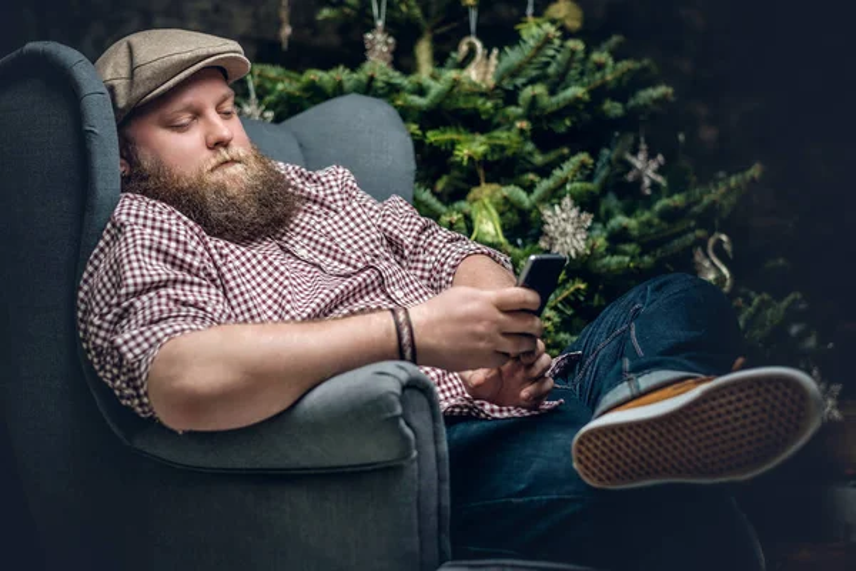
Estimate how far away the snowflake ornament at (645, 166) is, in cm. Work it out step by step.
Endpoints: (627, 152), (664, 187)
Physical size ≈ 14.8 cm
Apparent size = √((664 - 627)² + (187 - 152)²) = 51 px
Focal length ≈ 810 px
Depth = focal length × physical size / apparent size = 810 × 14.8 / 51 = 235.1 cm
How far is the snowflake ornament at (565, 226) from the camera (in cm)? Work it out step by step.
Endpoints: (567, 194), (567, 257)
Physical size ≈ 15.9 cm
Apparent size = 257 - 194 = 63 px
Depth = focal length × physical size / apparent size = 810 × 15.9 / 63 = 204.4 cm
